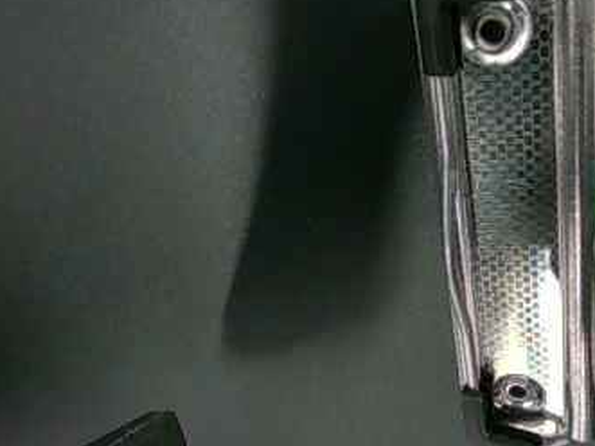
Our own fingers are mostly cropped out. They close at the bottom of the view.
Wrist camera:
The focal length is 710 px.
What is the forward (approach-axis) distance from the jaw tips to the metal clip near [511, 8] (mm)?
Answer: 19 mm
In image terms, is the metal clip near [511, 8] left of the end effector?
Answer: No
